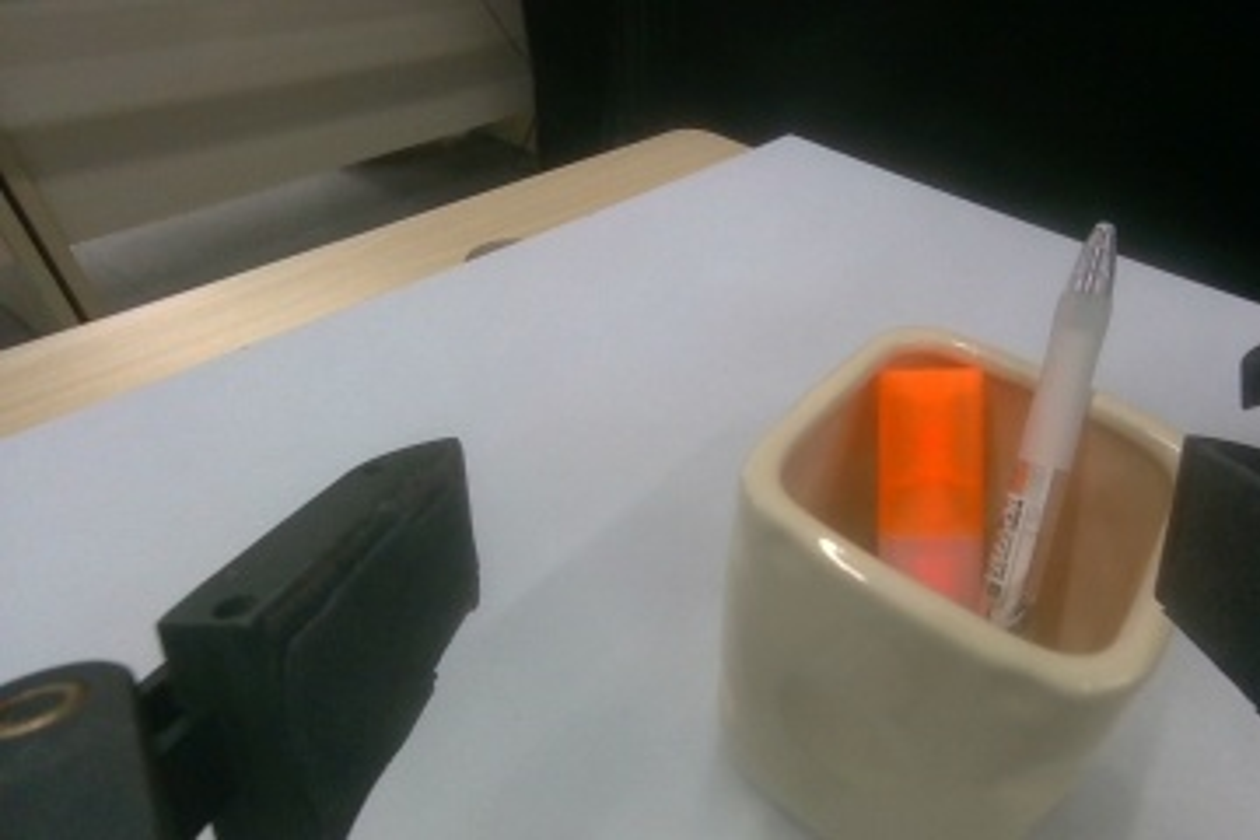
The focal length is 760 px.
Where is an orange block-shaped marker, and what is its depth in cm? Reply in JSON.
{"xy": [932, 470], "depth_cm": 17.7}
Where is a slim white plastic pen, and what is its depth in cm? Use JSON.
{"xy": [1048, 453], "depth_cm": 16.6}
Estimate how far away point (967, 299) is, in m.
0.414
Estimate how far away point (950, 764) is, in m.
0.137
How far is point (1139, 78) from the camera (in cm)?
63.8
